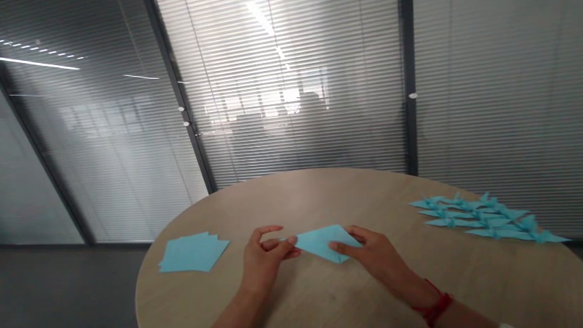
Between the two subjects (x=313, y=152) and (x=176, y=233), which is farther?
(x=313, y=152)

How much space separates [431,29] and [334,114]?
59.8 cm

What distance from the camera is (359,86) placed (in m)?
1.110

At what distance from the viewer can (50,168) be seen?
1.486 meters

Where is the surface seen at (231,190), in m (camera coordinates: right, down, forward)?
(-0.226, 0.131, 0.862)

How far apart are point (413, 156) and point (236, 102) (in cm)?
96.0

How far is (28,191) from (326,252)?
2.705 meters

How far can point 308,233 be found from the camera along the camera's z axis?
1.377 ft

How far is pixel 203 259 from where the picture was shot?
0.504 metres

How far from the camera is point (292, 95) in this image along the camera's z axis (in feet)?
3.608

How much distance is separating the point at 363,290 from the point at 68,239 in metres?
2.523

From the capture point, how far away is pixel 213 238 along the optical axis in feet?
1.913

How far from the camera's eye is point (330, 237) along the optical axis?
415mm

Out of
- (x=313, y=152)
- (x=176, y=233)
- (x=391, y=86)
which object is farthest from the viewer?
(x=313, y=152)

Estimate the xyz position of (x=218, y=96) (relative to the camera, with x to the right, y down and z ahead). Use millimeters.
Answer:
(-382, -474, 1134)

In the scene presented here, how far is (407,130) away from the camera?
1187mm

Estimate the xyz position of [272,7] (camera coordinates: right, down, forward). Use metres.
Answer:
(-0.081, -0.926, 0.930)

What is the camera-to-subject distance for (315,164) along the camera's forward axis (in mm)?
1378

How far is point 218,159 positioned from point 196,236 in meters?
0.821

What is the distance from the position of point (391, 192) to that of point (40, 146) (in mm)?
2192

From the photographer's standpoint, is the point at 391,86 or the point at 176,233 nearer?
the point at 176,233

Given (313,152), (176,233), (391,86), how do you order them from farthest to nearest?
(313,152) → (391,86) → (176,233)
